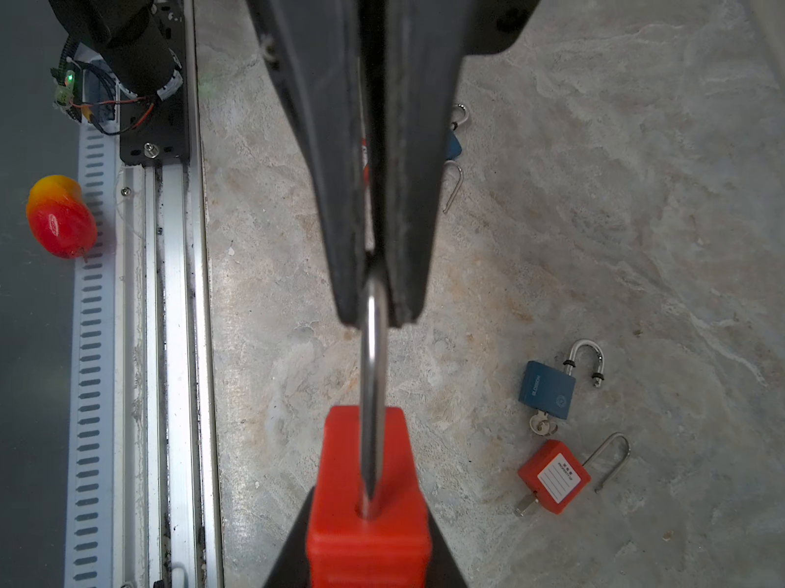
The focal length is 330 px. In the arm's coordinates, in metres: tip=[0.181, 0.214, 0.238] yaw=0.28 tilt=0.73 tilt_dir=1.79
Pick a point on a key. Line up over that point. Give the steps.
Key: at (541, 427)
Where the gripper would land: (351, 506)
Offset right in the image: about 0.195 m
Offset up in the image: about 0.010 m
Image right, in the arm's axes = (cos(yaw), sin(yaw)) = (cos(0.28), sin(0.28)) = (0.961, 0.276)
Image up, in the arm's axes = (-sin(yaw), cos(yaw)) = (-0.276, 0.961)
Move = offset right * image right + offset up * image up = 0.195 * (0.961, 0.276) + 0.010 * (-0.276, 0.961) = (0.185, 0.063) m
Target = tip + move = (0.181, 0.214) + (0.185, 0.063) = (0.366, 0.277) m
Length of the move = sqrt(0.185^2 + 0.063^2) = 0.195 m
Lined up before the move (within 0.02 m)? 0.195 >= 0.02, so no
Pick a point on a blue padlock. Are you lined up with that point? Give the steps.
Blue padlock: at (546, 390)
Where the gripper would land: (351, 506)
Offset right in the image: about 0.195 m
Offset up in the image: about 0.042 m
Image right, in the arm's axes = (cos(yaw), sin(yaw)) = (cos(0.28), sin(0.28)) = (0.961, 0.276)
Image up, in the arm's axes = (-sin(yaw), cos(yaw)) = (-0.276, 0.961)
Move = offset right * image right + offset up * image up = 0.195 * (0.961, 0.276) + 0.042 * (-0.276, 0.961) = (0.176, 0.094) m
Target = tip + move = (0.181, 0.214) + (0.176, 0.094) = (0.357, 0.308) m
Length of the move = sqrt(0.176^2 + 0.094^2) = 0.200 m
Lined up (within 0.02 m)? 0.200 >= 0.02, so no
